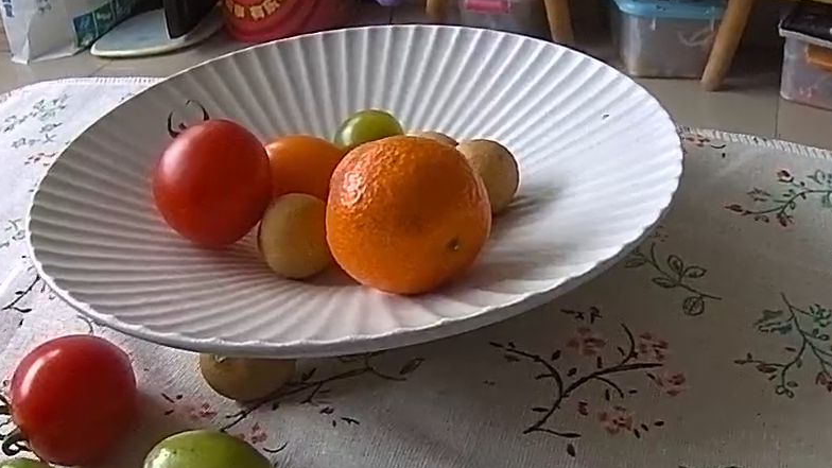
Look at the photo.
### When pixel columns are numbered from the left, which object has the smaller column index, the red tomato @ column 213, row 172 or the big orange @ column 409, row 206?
the red tomato

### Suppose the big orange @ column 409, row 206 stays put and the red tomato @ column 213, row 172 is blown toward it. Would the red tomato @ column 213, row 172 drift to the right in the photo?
yes

